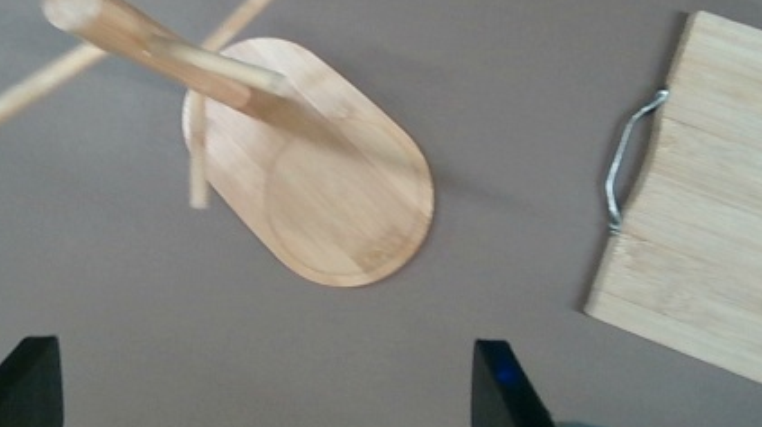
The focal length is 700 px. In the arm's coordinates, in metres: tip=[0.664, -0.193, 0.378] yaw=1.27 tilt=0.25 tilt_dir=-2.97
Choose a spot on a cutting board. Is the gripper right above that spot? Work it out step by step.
Cutting board: at (714, 215)
Where the gripper would land: (355, 262)
Error right in the image: about 0.258 m
Error up in the image: about 0.030 m
Image right, in the arm's axes = (cos(yaw), sin(yaw)) = (cos(1.27), sin(1.27)) = (0.296, 0.955)
Image up, in the arm's axes = (-sin(yaw), cos(yaw)) = (-0.955, 0.296)
Move = error right * image right + error up * image up = 0.258 * (0.296, 0.955) + 0.030 * (-0.955, 0.296) = (0.048, 0.255) m
Goal = tip + move = (0.664, -0.193) + (0.048, 0.255) = (0.712, 0.062) m
Distance to move = sqrt(0.048^2 + 0.255^2) = 0.259 m
Lined up (within 0.02 m)? 0.259 >= 0.02, so no
